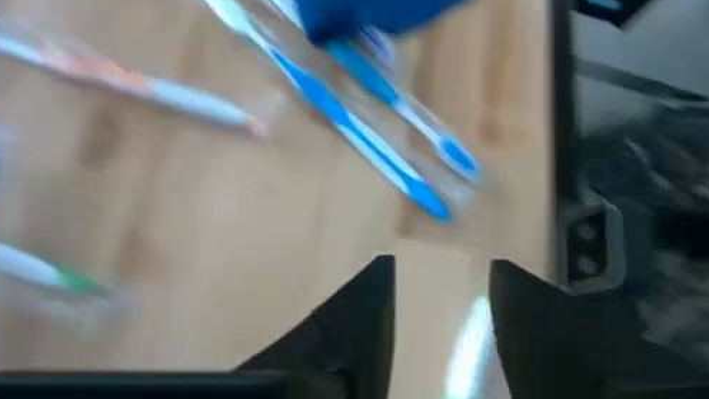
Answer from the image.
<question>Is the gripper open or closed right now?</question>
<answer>Open</answer>
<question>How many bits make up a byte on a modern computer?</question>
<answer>Eight bits</answer>
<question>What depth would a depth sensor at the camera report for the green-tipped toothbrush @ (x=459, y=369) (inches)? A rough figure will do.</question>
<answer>Depth: 9 inches.</answer>
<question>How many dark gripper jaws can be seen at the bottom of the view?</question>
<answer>Two</answer>
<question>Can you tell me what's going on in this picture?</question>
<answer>A blurry view past a gripper's dark jaws shows several colourful toothbrush-like items, some apparently in clear wrappers, scattered on a light wooden surface.</answer>
